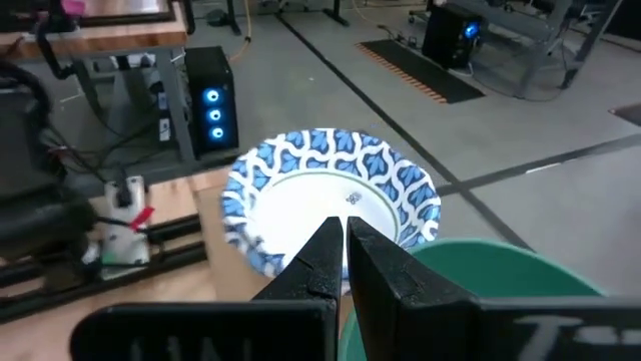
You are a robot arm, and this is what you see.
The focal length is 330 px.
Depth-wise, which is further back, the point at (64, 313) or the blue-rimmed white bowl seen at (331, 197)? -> point at (64, 313)
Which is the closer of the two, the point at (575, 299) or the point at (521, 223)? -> point at (575, 299)
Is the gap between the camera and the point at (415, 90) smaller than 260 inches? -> yes
